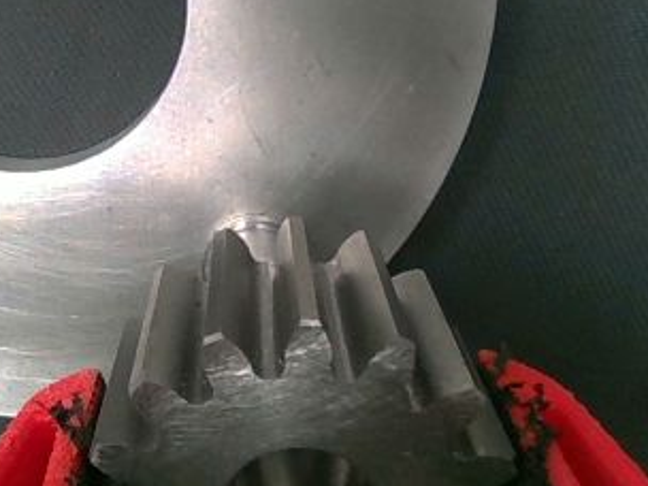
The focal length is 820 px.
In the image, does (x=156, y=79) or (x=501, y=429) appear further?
(x=156, y=79)

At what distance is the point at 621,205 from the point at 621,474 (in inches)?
2.83

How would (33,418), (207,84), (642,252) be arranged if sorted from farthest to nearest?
(642,252) > (207,84) > (33,418)

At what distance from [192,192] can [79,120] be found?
0.068 feet

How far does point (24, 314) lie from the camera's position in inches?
4.95

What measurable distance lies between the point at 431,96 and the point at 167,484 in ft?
0.221

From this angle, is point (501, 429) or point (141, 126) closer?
point (501, 429)

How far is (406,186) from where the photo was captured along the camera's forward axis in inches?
4.91

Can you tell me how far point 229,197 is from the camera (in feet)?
0.401

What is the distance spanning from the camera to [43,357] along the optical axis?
0.423 ft

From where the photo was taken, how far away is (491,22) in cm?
11.7

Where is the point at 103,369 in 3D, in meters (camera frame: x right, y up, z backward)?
(-0.036, -0.020, -0.131)

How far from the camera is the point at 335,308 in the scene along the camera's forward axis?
86mm

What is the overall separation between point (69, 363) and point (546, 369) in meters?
0.082

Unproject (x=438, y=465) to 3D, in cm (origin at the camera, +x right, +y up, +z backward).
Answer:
(1.0, -2.1, -8.2)

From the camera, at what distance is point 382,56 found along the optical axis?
117 mm

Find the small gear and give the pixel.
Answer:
(295, 461)

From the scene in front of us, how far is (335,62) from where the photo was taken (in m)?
0.116
